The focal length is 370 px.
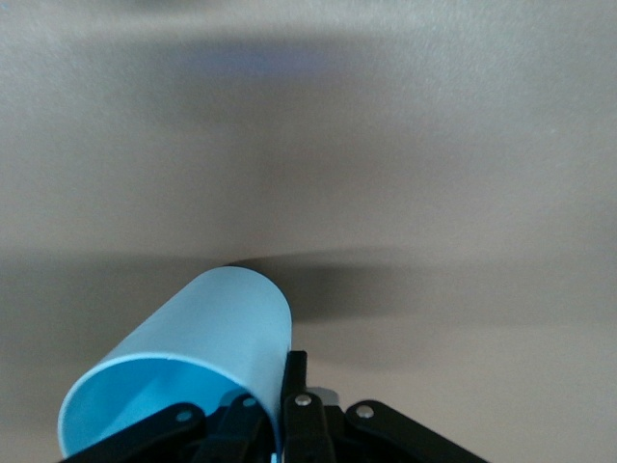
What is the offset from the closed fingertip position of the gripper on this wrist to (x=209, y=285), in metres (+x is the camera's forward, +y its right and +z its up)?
(-0.006, -0.032, 0.037)

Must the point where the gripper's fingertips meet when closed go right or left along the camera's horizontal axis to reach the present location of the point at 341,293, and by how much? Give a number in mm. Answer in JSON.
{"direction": "right", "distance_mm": 27}

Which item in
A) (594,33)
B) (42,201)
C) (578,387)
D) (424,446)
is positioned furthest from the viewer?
(578,387)

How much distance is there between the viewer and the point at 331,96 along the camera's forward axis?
0.157 meters

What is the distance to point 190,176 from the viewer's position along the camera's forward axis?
0.175 meters

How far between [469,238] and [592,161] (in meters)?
0.060

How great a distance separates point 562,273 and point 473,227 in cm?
5.4

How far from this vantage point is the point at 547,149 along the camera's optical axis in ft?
0.526

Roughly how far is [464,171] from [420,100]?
37mm

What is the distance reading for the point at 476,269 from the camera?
0.186 metres

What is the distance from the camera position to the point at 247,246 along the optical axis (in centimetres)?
18.9

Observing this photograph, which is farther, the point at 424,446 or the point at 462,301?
the point at 462,301

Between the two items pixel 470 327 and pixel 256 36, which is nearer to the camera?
pixel 256 36

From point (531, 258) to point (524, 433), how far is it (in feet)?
0.415

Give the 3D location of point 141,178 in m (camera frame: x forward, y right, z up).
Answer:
(0.177, -0.081, 0.026)

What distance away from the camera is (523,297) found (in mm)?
192

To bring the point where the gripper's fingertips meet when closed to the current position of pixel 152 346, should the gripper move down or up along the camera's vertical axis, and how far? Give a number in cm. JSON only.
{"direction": "up", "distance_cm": 2.5}

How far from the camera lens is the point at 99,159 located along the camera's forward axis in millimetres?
174

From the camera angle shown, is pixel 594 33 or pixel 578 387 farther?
pixel 578 387

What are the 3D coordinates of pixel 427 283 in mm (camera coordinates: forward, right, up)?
(191, 60, -26)

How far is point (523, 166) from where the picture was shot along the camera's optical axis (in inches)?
6.46

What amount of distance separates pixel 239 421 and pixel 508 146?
0.494 ft

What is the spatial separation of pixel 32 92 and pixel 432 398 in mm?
262

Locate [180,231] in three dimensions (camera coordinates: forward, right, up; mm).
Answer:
(188, -66, 1)

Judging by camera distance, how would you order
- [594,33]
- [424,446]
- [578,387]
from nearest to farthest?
[424,446], [594,33], [578,387]

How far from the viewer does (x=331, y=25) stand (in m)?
0.146

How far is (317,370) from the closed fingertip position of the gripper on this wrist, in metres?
0.063
